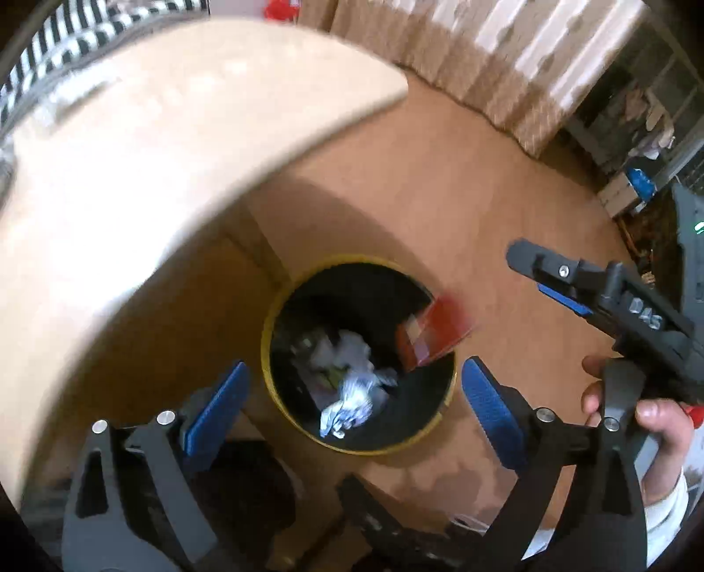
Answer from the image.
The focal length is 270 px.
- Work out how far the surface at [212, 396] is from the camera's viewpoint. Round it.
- 0.08 metres.
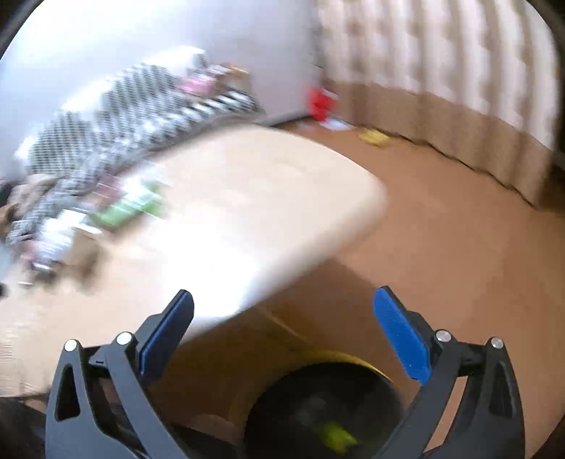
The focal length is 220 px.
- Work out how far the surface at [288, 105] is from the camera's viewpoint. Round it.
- 1.87 metres.
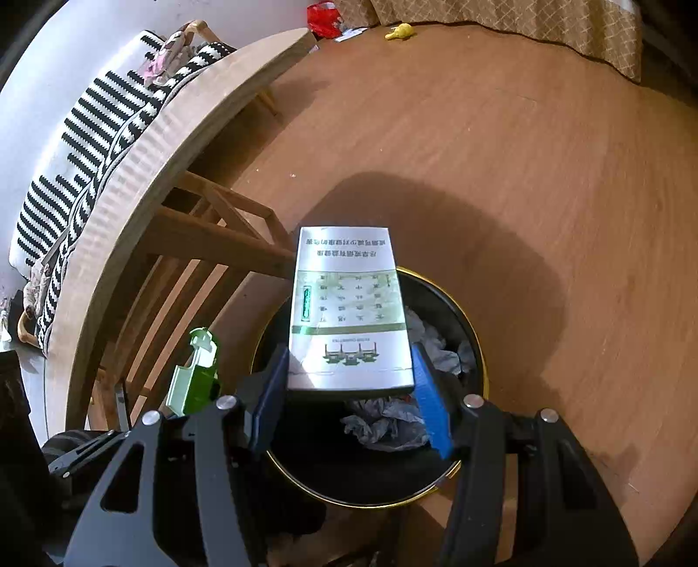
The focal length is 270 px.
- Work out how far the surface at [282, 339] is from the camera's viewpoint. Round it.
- 0.32 metres.
